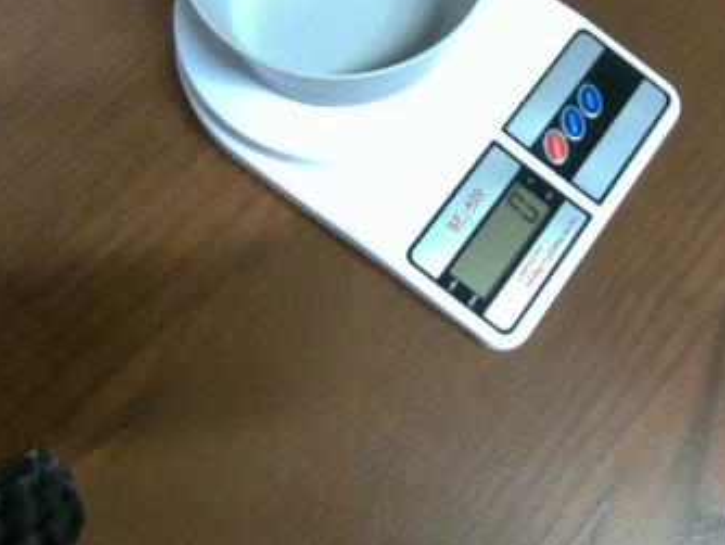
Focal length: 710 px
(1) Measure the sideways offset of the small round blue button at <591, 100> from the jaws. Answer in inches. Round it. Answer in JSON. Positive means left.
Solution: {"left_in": -3}
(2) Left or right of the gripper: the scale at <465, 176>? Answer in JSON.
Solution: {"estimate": "right"}
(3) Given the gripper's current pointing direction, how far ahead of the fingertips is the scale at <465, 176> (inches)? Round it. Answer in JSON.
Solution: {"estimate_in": 9}
